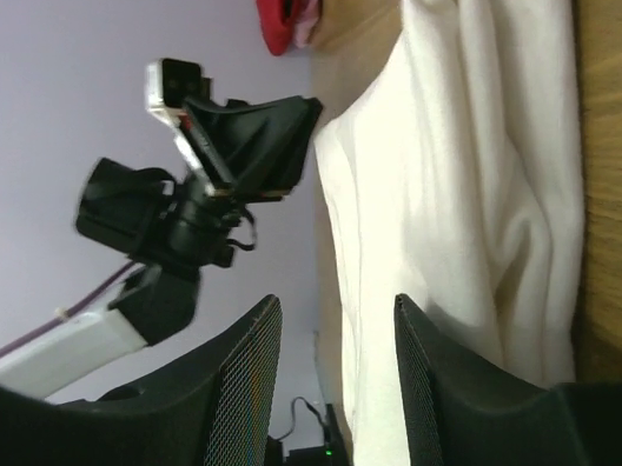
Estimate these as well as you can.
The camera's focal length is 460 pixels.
Input: left or right to line up w/ the white cloth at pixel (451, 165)?
Output: right
